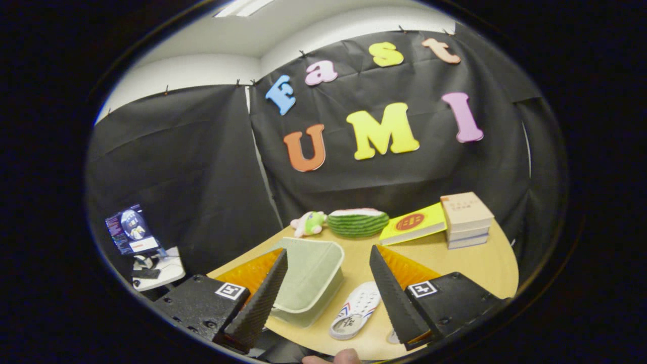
> If the camera's axes are x right, y down, z forward, what are the coordinates of the yellow book relative to the camera, in m?
0.355, 0.148, 0.534
> Where would the small plush toy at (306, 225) be in the camera's coordinate system (x right, y down, z forward)? Give x, y, z in m.
-0.109, 0.216, 0.818
